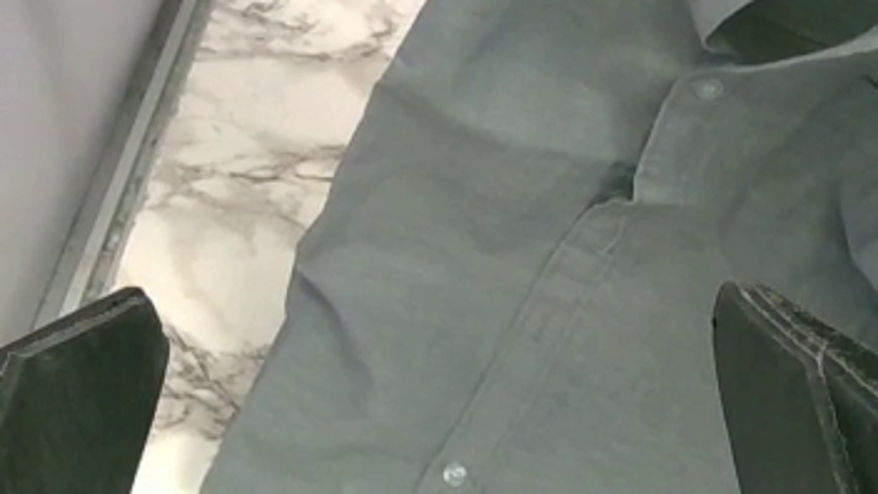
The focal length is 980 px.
### lateral delta fingertips to the shirt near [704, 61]
Measure in millimeters. No need to be exact. Don't use digits.
Right by ninety-nine millimetres

### How much reach is still needed along the approach axis to get level with the shirt, in millimeters? No need to be exact. Don't use digits.
Two hundred eleven millimetres

